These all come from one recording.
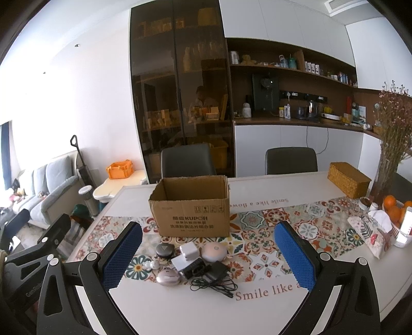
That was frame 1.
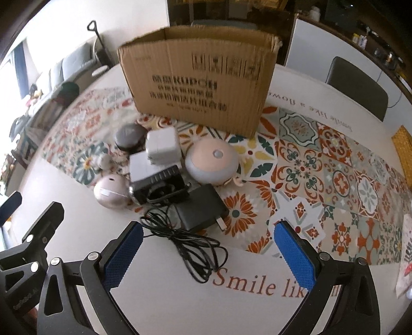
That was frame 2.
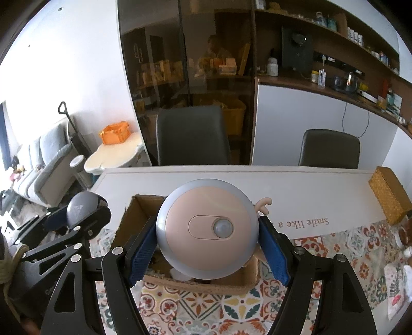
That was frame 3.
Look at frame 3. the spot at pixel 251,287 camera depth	167 mm.
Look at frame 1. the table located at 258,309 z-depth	254 mm.
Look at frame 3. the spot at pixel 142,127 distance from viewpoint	1133 mm.
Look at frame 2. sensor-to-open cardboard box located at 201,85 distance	180 mm.
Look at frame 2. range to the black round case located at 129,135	228 mm.
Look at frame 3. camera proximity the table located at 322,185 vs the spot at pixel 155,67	The table located at 322,185.
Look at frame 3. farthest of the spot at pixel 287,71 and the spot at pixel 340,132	The spot at pixel 287,71.
